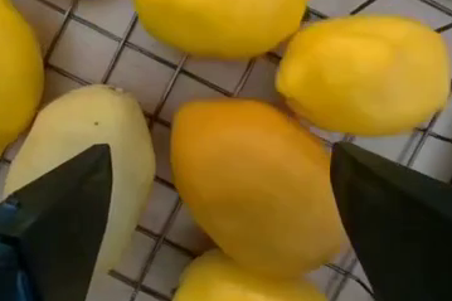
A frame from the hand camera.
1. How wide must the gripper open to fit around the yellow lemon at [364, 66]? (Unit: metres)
Around 0.043 metres.
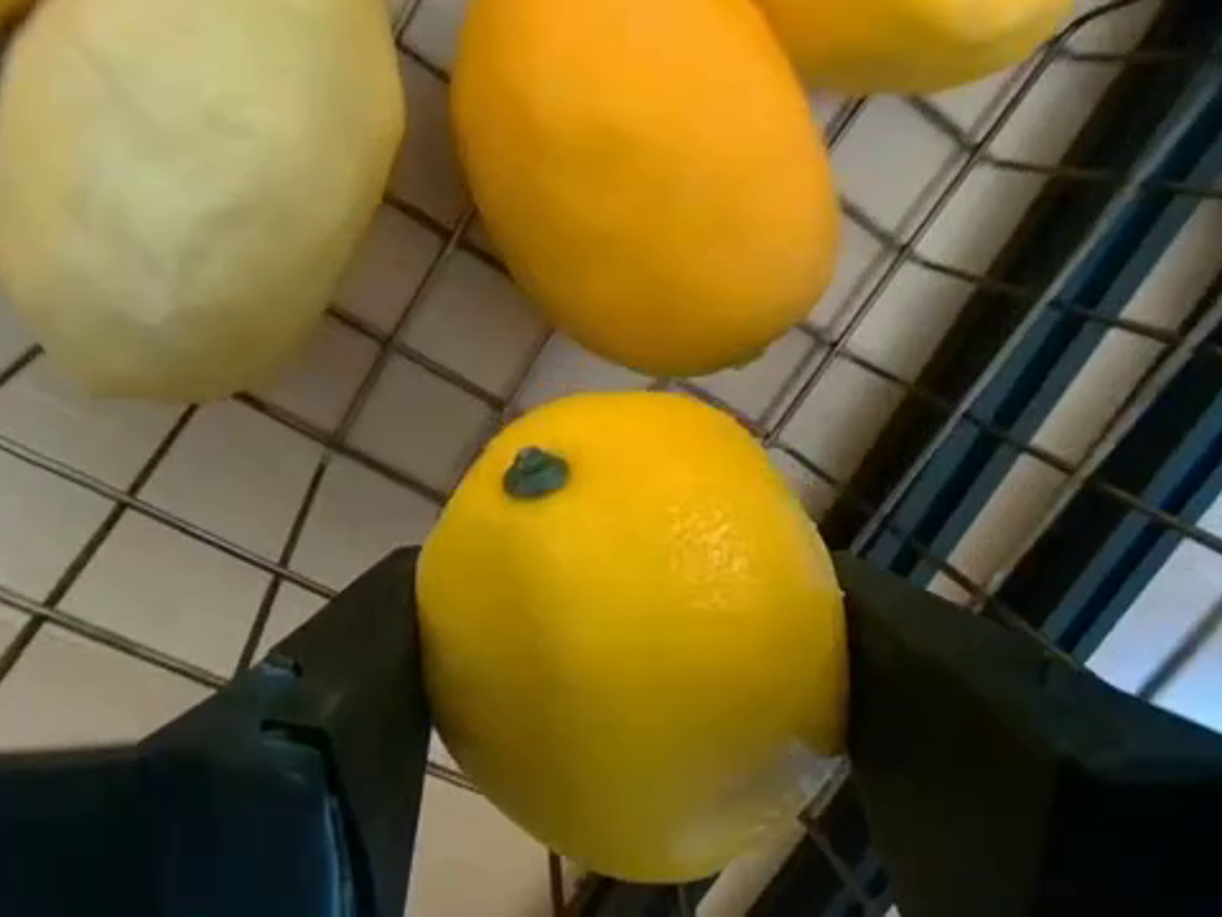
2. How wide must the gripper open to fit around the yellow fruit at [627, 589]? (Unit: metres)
Around 0.047 metres.
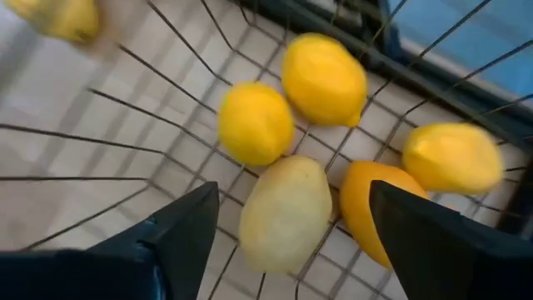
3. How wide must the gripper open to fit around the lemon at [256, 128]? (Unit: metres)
Around 0.045 metres.
